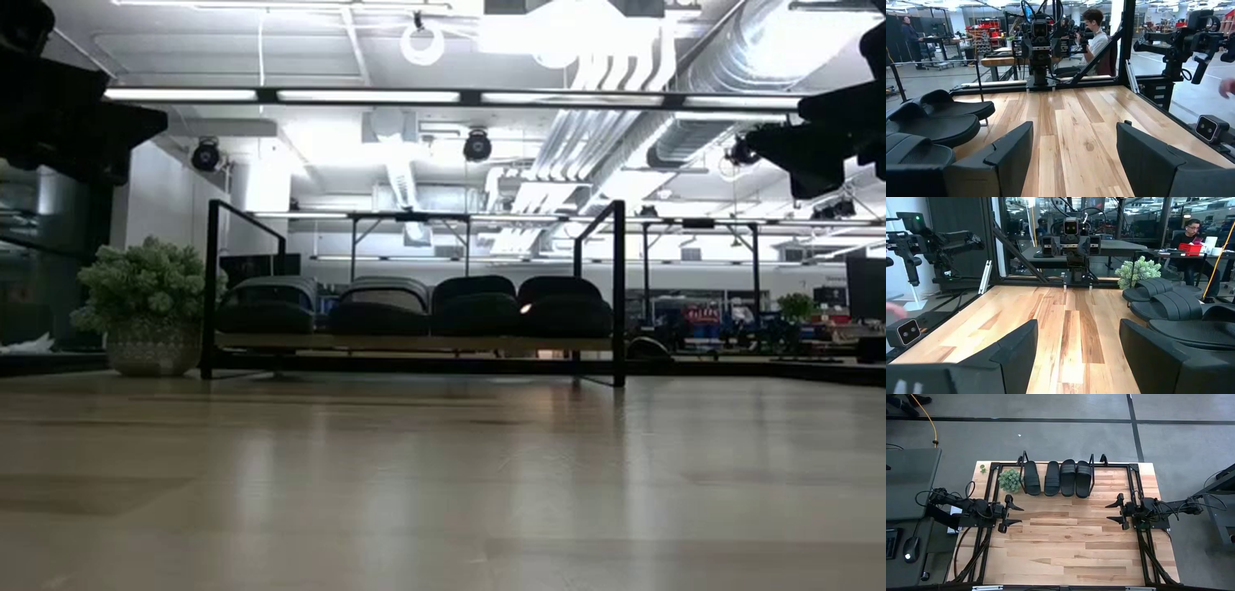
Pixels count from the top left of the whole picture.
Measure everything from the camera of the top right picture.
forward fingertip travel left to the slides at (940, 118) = 243 millimetres.
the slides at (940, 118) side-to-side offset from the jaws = Left by 271 millimetres.
